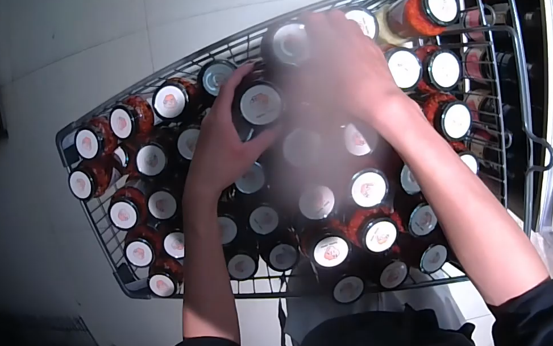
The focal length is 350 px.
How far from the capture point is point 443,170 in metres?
0.29

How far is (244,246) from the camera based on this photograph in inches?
23.40

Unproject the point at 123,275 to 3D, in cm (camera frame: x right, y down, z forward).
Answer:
(-32.2, 20.7, 65.7)

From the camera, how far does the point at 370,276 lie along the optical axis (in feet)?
1.57

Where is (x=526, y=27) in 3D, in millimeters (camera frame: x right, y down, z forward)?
(472, -291, 506)

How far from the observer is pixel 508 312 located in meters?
0.25

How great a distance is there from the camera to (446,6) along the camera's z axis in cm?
39.0

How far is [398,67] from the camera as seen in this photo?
0.41 metres

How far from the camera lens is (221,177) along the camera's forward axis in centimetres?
39.3

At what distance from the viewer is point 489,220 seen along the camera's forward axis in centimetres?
26.4

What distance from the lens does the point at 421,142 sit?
0.30m

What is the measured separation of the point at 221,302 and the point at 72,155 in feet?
1.34

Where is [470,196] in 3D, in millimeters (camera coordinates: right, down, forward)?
(169, 19, 273)
